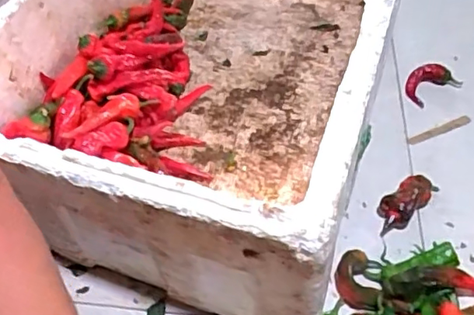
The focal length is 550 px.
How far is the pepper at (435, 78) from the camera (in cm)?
81.0
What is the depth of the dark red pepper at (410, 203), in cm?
68.0
